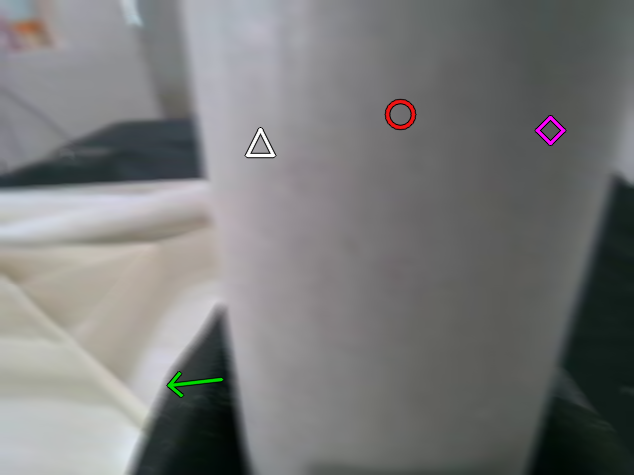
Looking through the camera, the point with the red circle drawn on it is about 4 centimetres away.
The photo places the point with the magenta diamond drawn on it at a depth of 4 centimetres.
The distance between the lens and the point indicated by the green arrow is 6 centimetres.
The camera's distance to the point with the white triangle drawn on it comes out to 5 centimetres.
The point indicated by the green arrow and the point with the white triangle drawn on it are 4 centimetres apart.
